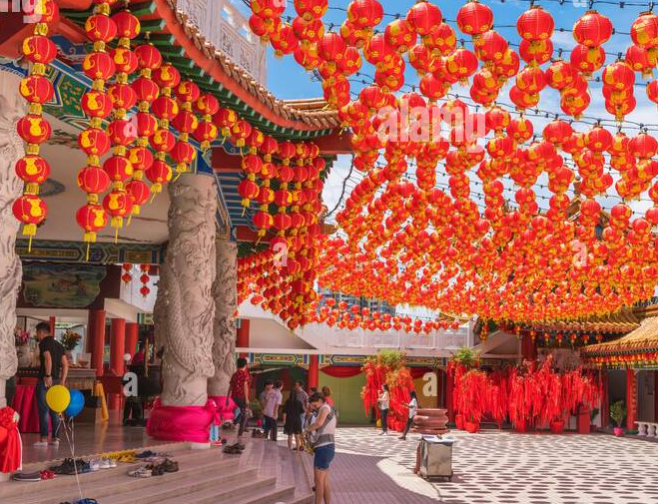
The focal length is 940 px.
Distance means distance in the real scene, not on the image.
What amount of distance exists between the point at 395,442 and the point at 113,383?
403 inches

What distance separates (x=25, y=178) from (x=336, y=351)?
25875 mm

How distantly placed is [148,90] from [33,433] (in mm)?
5295

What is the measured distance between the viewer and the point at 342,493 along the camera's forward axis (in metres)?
13.5

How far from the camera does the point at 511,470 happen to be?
17.8 m

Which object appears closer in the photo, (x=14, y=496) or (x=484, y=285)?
(x=14, y=496)

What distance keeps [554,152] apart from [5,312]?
611 centimetres

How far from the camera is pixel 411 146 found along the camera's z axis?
1116 centimetres

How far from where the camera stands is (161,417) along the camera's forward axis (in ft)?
38.8

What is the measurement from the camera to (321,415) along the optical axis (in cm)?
1015

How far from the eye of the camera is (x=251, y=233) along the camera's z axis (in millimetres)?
17283

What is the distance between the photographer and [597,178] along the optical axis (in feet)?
37.3

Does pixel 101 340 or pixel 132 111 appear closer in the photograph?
pixel 132 111

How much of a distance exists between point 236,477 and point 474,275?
1135cm

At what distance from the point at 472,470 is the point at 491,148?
8751 millimetres

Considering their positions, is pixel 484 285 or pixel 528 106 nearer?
pixel 528 106

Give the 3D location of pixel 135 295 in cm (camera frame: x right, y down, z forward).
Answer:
(-594, 131, 3032)

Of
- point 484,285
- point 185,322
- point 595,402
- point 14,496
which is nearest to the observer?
point 14,496

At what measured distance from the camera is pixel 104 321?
24.8 meters

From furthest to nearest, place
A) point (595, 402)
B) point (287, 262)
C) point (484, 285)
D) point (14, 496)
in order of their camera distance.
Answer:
point (595, 402)
point (484, 285)
point (287, 262)
point (14, 496)

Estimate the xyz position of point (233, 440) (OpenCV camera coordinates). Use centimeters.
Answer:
(-144, 287, 1504)

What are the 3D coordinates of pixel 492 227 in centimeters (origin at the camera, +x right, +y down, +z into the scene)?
(267, -40, 1520)

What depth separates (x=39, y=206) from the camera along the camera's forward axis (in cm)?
758
